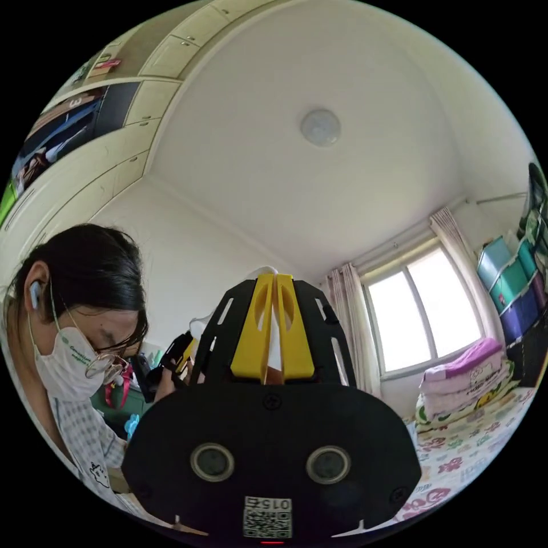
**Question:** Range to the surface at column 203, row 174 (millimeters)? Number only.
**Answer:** 2073

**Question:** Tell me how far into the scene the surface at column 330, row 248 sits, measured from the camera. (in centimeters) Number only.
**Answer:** 304.3

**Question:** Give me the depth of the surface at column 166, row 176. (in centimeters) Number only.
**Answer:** 205.0

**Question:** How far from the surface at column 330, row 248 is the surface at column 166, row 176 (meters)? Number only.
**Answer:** 3.284

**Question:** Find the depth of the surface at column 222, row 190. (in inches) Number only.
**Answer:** 90.5

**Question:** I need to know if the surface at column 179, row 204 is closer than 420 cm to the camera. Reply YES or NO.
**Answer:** YES

